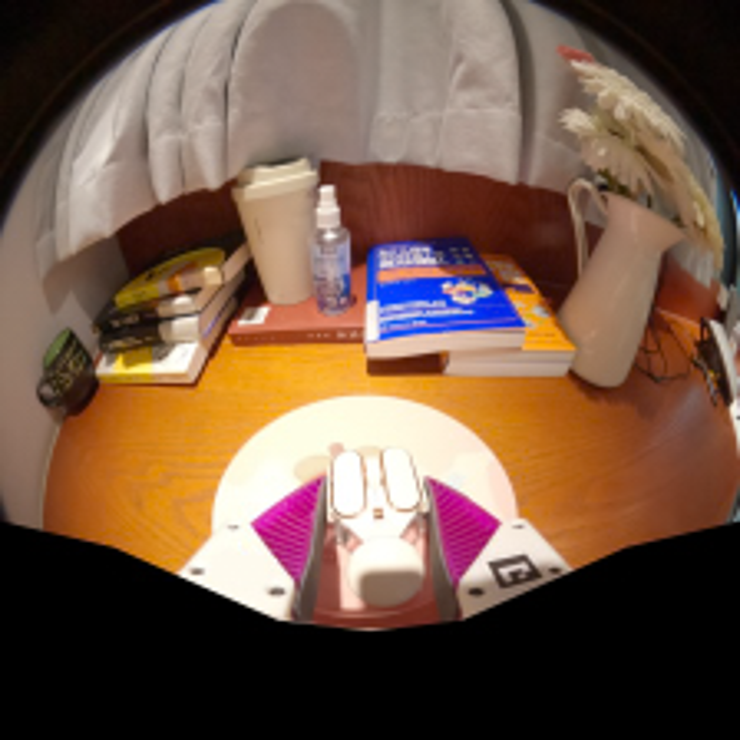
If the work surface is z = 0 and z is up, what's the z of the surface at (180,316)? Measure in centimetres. about 5.8 centimetres
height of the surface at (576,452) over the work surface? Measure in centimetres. about 0.0 centimetres
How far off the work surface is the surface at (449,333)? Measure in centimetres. about 5.5 centimetres
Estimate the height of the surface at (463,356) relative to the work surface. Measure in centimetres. about 2.8 centimetres
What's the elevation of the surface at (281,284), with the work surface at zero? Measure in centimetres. about 5.4 centimetres
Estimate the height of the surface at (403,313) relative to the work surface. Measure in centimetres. about 5.2 centimetres
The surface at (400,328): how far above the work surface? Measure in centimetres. about 5.1 centimetres
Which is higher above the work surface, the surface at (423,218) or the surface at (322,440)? the surface at (423,218)
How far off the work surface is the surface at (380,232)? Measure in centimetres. about 6.7 centimetres
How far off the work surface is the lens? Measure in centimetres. about 20.9 centimetres
